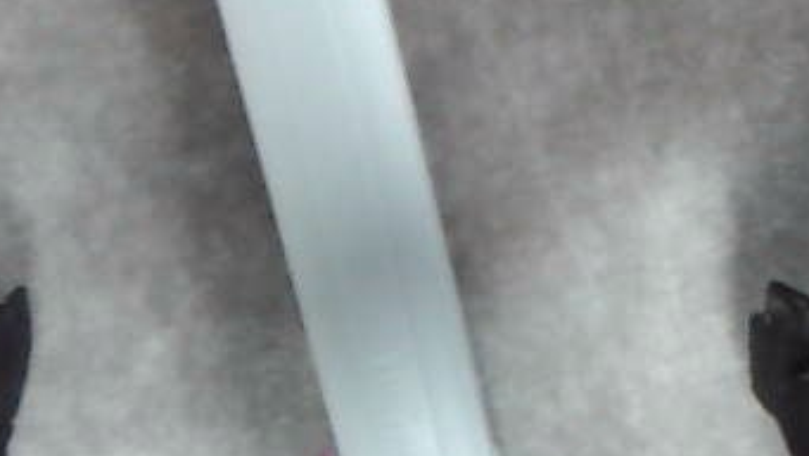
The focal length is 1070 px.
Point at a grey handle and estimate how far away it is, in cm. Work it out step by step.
Position in the image: (311, 79)
Edge pixels: (245, 108), (403, 65)
Apparent size = √((403 - 245)² + (108 - 65)²) = 164 px
Real size ≈ 1.9 cm
Depth = focal length × real size / apparent size = 1070 × 1.9 / 164 = 12.4 cm
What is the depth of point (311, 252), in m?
0.125
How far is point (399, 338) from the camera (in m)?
0.125
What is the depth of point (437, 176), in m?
0.138
